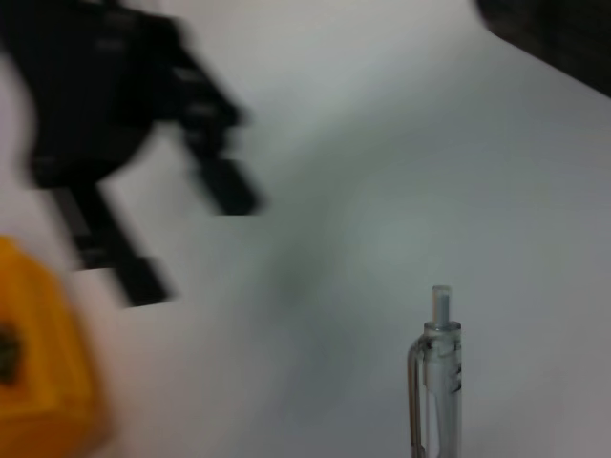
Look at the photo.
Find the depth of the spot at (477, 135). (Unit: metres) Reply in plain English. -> From the viewpoint of this photo, the spot at (477, 135) is 0.370 metres away.
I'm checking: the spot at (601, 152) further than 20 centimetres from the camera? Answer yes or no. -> Yes.
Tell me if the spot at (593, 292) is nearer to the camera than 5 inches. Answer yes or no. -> No.
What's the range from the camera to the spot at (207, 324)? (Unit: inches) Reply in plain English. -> The camera is separated from the spot at (207, 324) by 15.4 inches.
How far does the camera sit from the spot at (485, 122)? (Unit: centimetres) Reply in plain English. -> The z-distance from the camera to the spot at (485, 122) is 37.2 centimetres.
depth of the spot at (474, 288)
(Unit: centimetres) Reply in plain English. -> The z-distance from the camera to the spot at (474, 288) is 32.4 centimetres.
